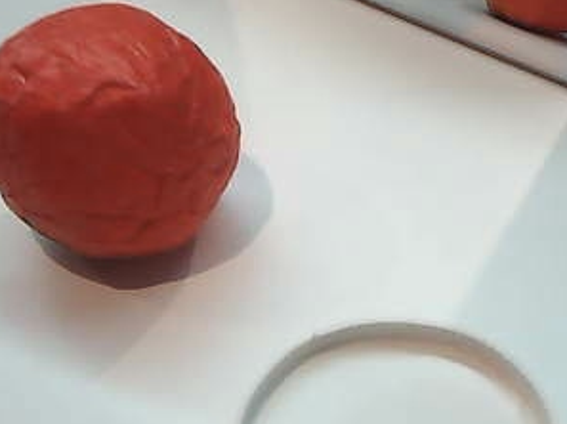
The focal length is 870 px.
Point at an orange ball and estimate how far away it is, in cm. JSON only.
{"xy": [104, 123], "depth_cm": 22.7}
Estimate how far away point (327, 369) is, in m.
0.146
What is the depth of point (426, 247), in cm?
28.1
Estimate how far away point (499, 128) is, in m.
0.324
